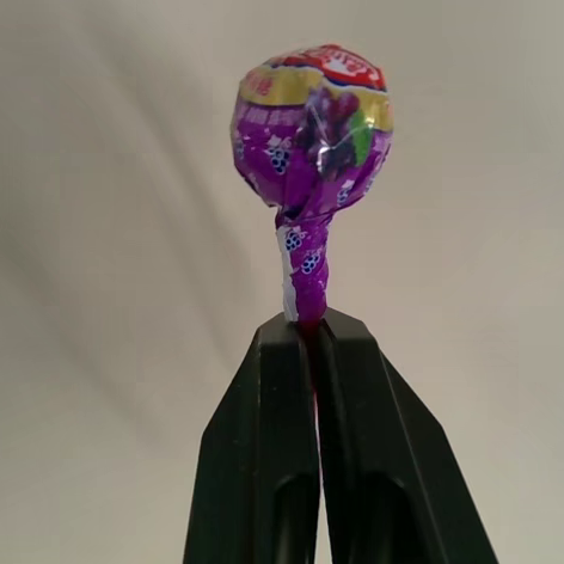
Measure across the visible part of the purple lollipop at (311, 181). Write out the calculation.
Actual span ≈ 2.2 cm
Endpoints: (233, 150), (357, 200)
Span in pixels = √((357 − 233)² + (200 − 150)²) = 134 px
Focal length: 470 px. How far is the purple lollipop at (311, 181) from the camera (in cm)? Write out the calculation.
Distance = focal length × actual span / span in pixels = 470 × 2.2 / 134 = 7.7 cm
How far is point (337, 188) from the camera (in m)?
0.07
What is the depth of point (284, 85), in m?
0.07
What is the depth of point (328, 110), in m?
0.07
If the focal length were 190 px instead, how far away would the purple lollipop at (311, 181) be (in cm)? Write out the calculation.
Distance = focal length × actual span / span in pixels = 190 × 2.2 / 134 = 3.1 cm
